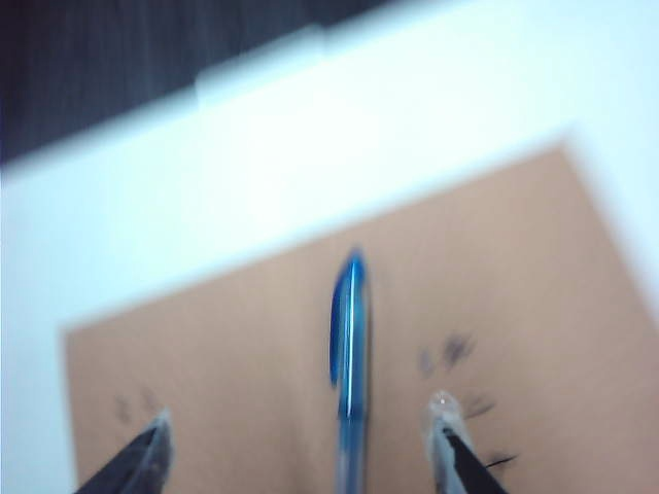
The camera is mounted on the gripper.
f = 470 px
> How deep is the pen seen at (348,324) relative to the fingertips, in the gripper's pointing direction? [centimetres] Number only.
9.2
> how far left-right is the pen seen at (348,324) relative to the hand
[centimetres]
right by 1.3
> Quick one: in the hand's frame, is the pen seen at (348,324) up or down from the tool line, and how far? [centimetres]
down by 5.2
